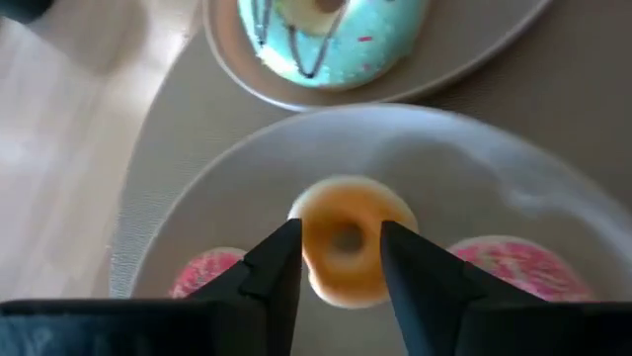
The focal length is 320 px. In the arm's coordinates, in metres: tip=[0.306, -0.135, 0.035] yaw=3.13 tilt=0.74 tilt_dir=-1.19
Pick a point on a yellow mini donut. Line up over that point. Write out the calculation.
Yellow mini donut: at (345, 202)
Where the gripper would land: (350, 238)
Gap right in the picture ~ 0.000 m
Gap up in the picture ~ 0.011 m
Picture right, in the arm's axes = (cos(yaw), sin(yaw)) = (cos(3.13), sin(3.13)) = (-1.000, 0.012)
Picture up, in the arm's axes = (-sin(yaw), cos(yaw)) = (-0.012, -1.000)
Move = gap right * picture right + gap up * picture up = 0.000 * (-1.000, 0.012) + 0.011 * (-0.012, -1.000) = (0.000, -0.011) m
Goal = tip + move = (0.306, -0.135) + (0.000, -0.011) = (0.306, -0.146) m
Distance to move = sqrt(0.000**2 + (-0.011)**2) = 0.011 m
Lined up before moving (within 0.02 m)? 0.011 < 0.02, so yes
